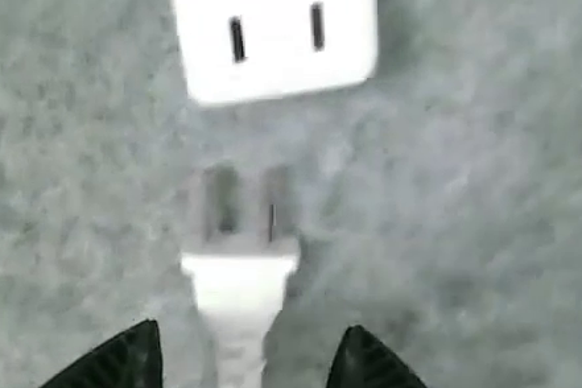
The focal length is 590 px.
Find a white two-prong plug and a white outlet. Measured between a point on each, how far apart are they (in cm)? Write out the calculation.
White two-prong plug: at (240, 256), depth ~ 12.9 cm
White outlet: at (275, 5), depth ~ 9.3 cm
Offset in the image plane ~ 4.0 cm
Depth offset = 12.9 - 9.3 = 3.6 cm
Distance = sqrt(offset in the image plane**2 + depth offset**2) = sqrt(4.0**2 + 3.6**2) = 5.4 cm
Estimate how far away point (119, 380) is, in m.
0.11
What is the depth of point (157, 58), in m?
0.12
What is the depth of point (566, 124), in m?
0.12
